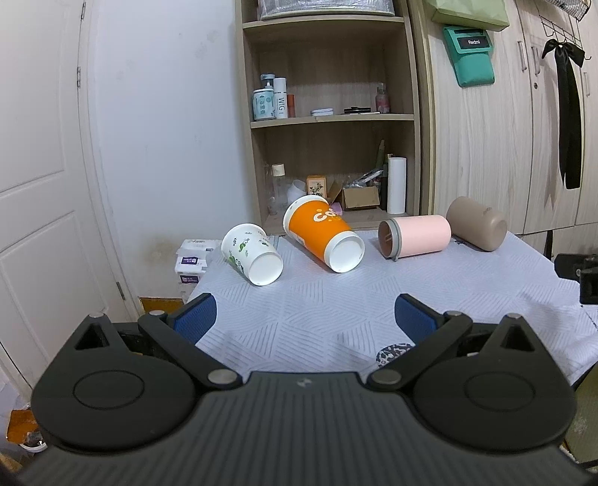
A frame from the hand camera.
Operator: From the camera, how far is the surface at x=231, y=420?
a) 1.0 inches
b) 0.6 inches
c) 1.8 inches
Robot: c
Operator: How much more depth does the surface at x=528, y=211 have than the surface at x=428, y=34?
a) 3.3 inches
b) 6.5 inches
Robot: b
Operator: What distance is the surface at x=135, y=175 from the camera at?
a) 29.6 inches
b) 45.0 inches
Robot: b
Operator: Who's closer to the camera, the surface at x=163, y=158 or the surface at x=450, y=173?
a) the surface at x=163, y=158
b) the surface at x=450, y=173
Robot: b
Operator: How far is the surface at x=420, y=13 away from the surface at x=163, y=158?
a) 27.8 inches
b) 45.2 inches
c) 73.5 inches
Robot: b
